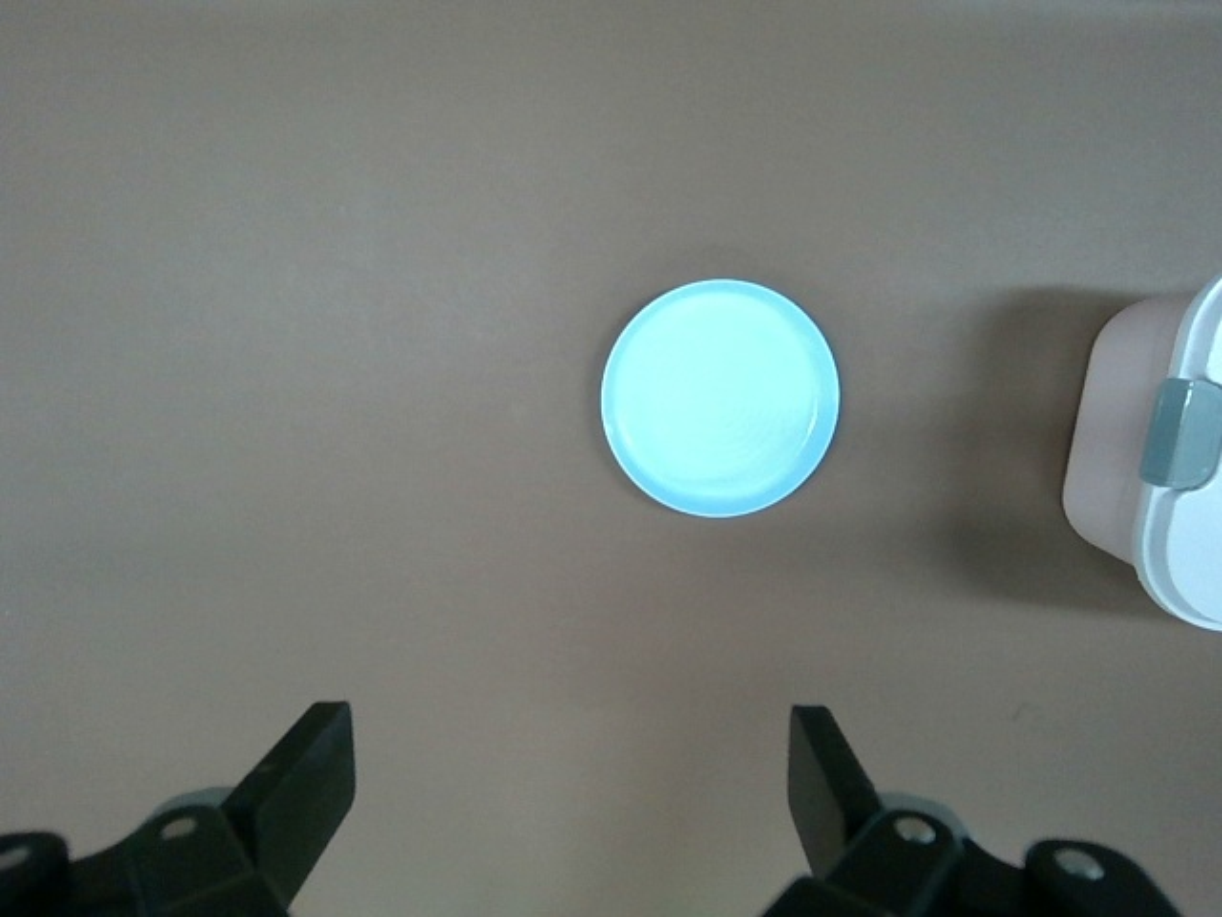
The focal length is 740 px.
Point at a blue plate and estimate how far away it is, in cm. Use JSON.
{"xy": [718, 381], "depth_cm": 59.1}
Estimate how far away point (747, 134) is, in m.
0.57
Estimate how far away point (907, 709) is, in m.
0.63
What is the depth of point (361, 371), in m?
0.60
